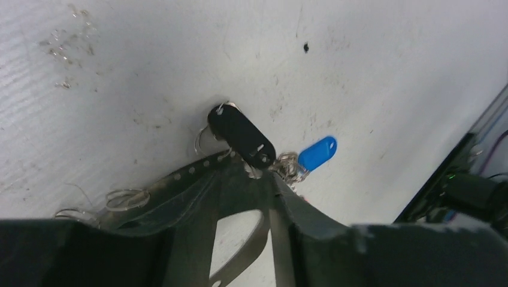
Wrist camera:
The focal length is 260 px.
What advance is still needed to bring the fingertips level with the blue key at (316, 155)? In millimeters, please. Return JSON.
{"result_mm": 59}
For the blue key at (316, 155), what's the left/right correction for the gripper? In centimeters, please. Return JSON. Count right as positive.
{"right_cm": 6.1}
